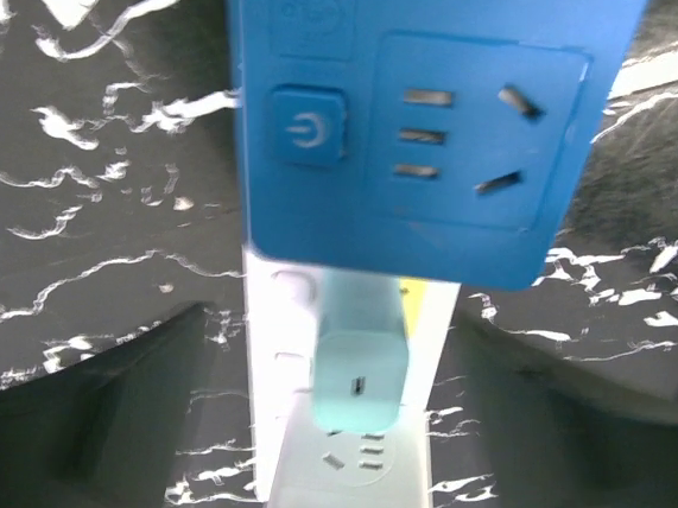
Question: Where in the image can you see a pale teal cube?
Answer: <361, 378>

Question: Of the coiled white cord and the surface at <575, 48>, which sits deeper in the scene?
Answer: I can't spot any coiled white cord.

